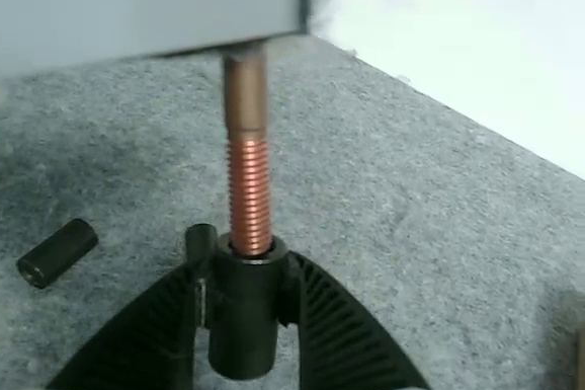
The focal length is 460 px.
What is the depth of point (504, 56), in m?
0.408
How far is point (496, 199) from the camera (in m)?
0.352
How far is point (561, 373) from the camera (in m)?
0.243
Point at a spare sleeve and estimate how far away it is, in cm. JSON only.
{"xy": [57, 252], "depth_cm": 21.7}
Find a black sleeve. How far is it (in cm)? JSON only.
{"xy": [243, 328], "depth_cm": 11.9}
